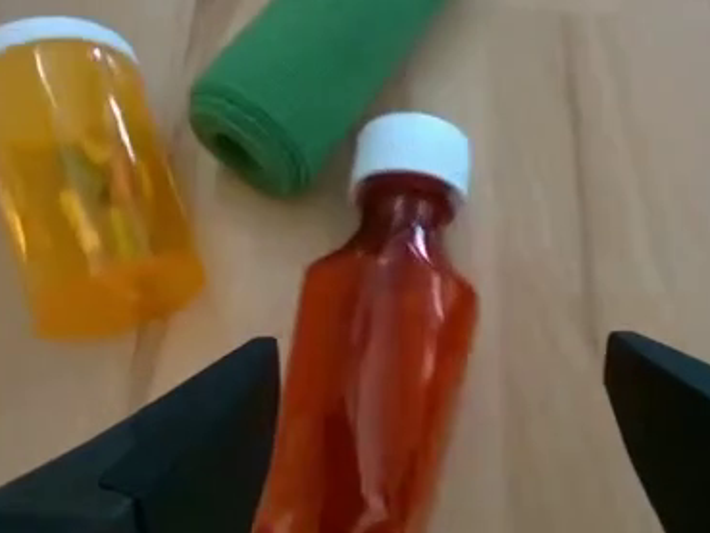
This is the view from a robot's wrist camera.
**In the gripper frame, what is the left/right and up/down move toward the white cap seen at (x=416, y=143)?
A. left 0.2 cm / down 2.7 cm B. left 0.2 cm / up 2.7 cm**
B.

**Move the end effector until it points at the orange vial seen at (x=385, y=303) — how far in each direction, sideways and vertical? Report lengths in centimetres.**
left 0.9 cm / up 0.0 cm

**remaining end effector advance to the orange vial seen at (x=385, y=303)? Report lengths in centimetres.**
2.0 cm

